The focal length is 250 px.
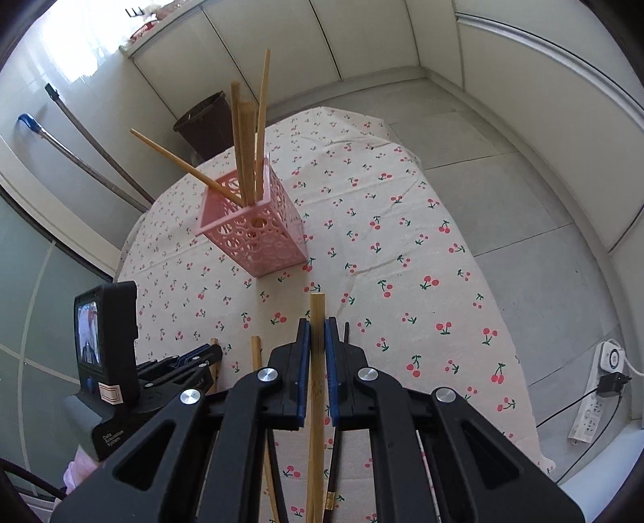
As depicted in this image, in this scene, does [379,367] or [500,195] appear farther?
[500,195]

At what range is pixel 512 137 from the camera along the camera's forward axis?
544 mm

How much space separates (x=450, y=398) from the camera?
0.061m

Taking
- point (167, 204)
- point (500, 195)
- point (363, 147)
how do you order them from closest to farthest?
point (363, 147)
point (167, 204)
point (500, 195)

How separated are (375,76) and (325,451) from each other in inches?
51.79

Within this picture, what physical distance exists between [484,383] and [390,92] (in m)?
1.185

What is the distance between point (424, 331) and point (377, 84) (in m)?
1.217

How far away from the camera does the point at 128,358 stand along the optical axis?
115mm

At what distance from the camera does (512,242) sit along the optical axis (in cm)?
44.4

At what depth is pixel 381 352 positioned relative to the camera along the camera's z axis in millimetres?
199

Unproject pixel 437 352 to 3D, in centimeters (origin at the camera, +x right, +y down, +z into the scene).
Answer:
(9.6, 7.5, 18.1)

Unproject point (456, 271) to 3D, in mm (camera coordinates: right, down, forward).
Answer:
(126, 9, 209)

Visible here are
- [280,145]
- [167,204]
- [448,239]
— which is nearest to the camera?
[448,239]

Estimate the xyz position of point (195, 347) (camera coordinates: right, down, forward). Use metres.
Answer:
(-0.153, 0.103, 0.262)

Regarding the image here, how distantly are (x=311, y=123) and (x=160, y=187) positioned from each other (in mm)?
719

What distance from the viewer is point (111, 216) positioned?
0.537 m

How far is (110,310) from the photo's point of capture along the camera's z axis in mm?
110

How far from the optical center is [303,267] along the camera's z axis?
26.9 cm

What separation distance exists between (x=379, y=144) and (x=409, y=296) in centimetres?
24.1

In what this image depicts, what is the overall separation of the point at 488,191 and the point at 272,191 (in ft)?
1.911

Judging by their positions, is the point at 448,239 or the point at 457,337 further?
the point at 448,239

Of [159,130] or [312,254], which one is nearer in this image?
[312,254]

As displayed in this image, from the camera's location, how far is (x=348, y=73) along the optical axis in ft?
2.970
